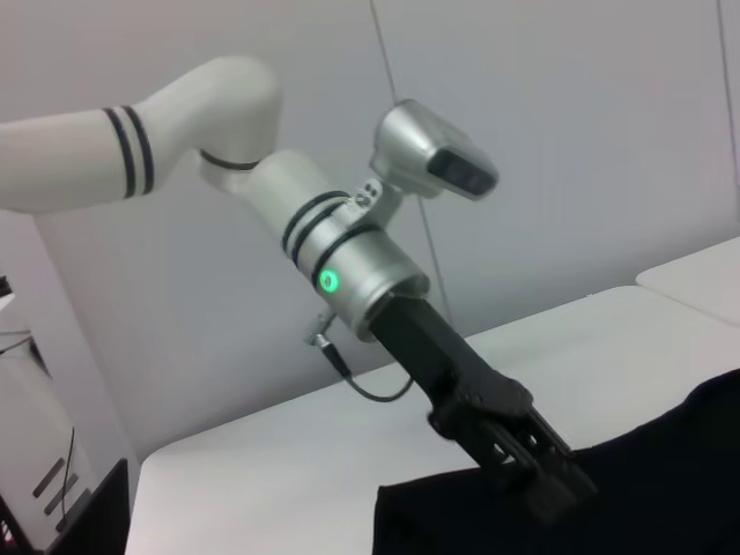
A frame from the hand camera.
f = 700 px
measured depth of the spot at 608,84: 31.2 inches.
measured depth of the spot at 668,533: 17.0 inches.
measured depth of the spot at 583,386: 24.7 inches.
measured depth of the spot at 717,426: 20.2 inches.
